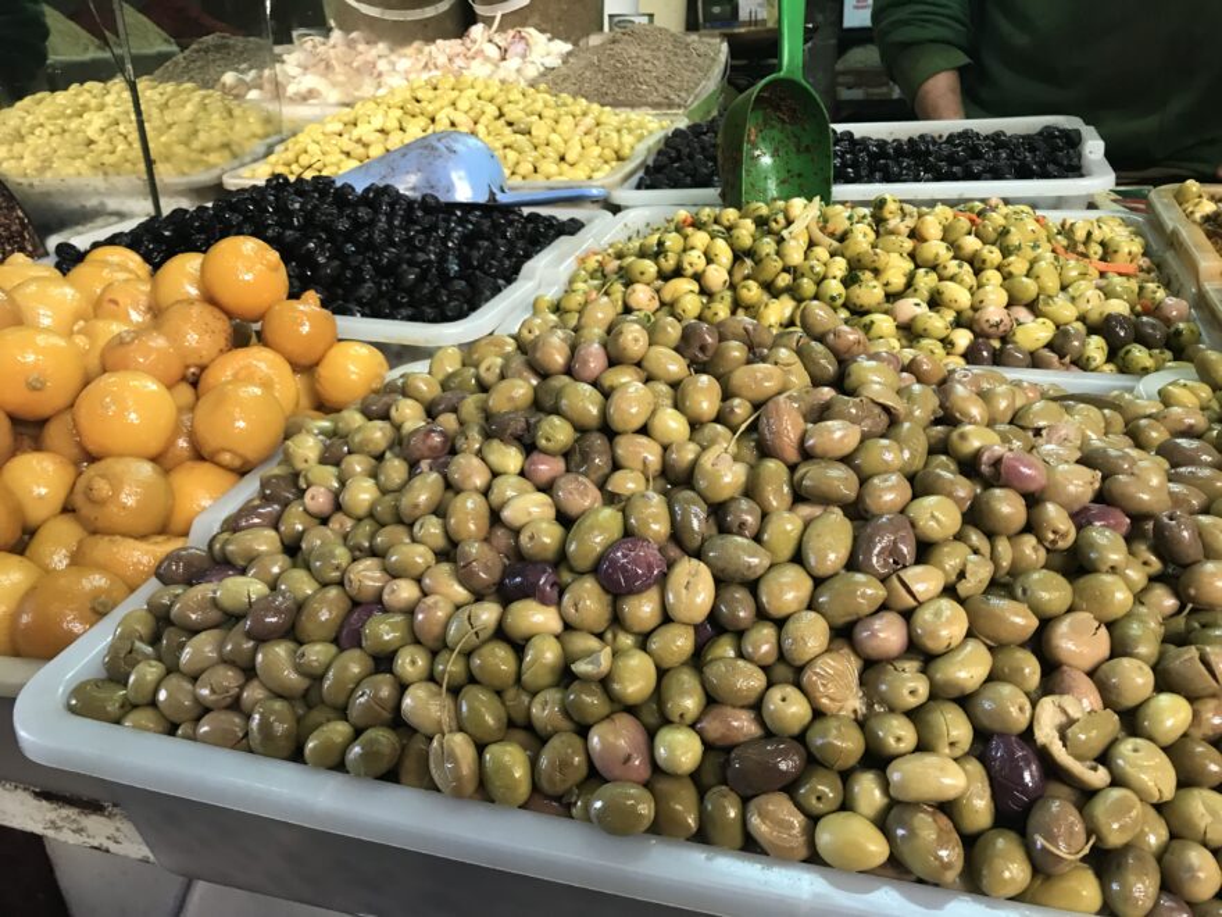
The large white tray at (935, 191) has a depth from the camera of 86.1 cm.
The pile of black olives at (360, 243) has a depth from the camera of 77.4 cm.
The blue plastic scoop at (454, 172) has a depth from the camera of 90.8 cm.
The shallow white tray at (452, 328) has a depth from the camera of 70.1 cm.
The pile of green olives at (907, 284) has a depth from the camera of 71.8 cm.
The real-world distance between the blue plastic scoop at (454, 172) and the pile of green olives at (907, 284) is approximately 37.4 cm.
